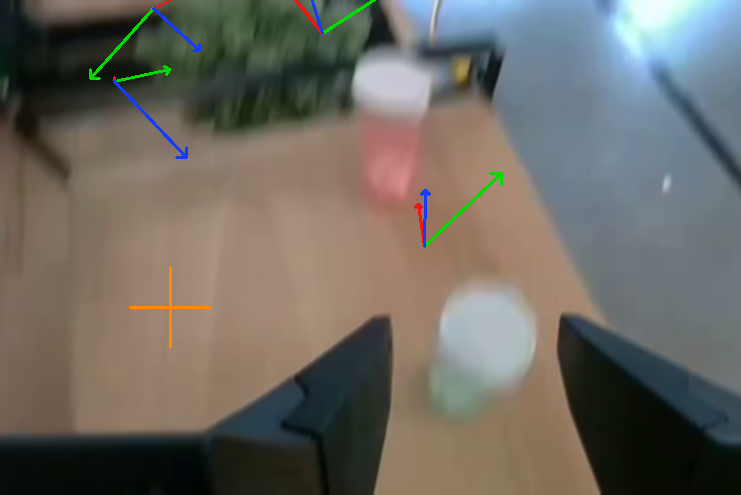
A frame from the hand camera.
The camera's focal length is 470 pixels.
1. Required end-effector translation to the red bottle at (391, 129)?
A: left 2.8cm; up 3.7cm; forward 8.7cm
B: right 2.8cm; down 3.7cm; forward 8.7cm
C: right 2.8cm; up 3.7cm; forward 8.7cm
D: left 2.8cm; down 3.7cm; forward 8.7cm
A
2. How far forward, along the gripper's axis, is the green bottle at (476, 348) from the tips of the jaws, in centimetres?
0.9cm
